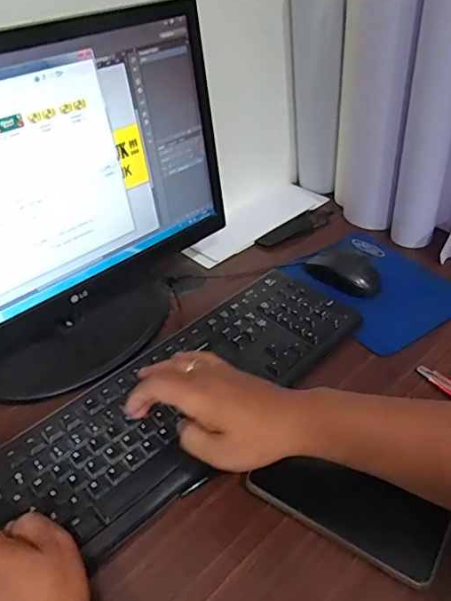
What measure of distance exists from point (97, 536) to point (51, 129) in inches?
14.21

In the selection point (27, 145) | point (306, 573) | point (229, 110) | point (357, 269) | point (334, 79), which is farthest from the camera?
point (229, 110)

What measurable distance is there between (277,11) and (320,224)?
0.331m

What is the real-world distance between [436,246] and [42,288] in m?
0.590

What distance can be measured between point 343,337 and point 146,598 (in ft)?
1.071

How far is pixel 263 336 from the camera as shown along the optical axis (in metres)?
0.589

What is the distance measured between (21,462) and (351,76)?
25.97 inches

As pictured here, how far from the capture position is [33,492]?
457mm

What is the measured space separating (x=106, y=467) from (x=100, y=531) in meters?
0.057

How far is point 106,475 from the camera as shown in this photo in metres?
0.467

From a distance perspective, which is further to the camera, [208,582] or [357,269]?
[357,269]

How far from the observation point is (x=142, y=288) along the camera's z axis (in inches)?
27.45

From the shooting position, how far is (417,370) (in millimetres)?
553

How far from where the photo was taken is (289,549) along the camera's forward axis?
42.2cm

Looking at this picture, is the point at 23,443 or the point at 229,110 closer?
the point at 23,443

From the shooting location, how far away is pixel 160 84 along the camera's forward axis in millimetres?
536

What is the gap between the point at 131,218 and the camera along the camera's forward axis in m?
0.576

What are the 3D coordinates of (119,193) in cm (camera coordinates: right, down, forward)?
(-11.5, -11.6, 55.4)

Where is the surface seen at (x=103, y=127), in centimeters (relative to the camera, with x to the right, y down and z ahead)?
(-12.2, -17.4, 51.0)

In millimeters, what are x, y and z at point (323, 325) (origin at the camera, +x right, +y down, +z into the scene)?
(116, 29, 599)

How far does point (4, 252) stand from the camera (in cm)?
49.5

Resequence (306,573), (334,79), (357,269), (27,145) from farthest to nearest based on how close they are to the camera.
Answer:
(334,79)
(357,269)
(27,145)
(306,573)

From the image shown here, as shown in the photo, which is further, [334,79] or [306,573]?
[334,79]
